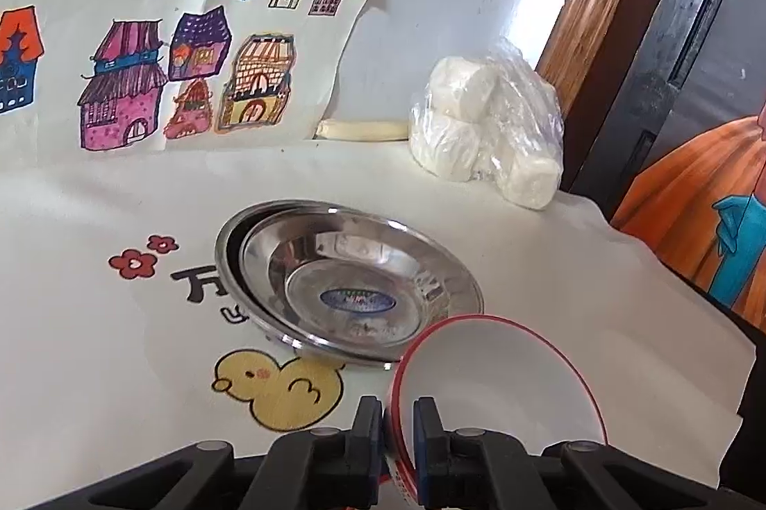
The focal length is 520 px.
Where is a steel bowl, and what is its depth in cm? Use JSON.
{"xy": [342, 282], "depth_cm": 35.2}
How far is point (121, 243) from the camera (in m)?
0.309
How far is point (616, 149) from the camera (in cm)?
90.8
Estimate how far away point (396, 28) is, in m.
0.560
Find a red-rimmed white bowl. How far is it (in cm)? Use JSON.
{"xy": [492, 372], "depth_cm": 19.1}
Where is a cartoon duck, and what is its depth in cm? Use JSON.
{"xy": [295, 395], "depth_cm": 26.9}
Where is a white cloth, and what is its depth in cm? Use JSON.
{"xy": [60, 372], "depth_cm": 21.6}
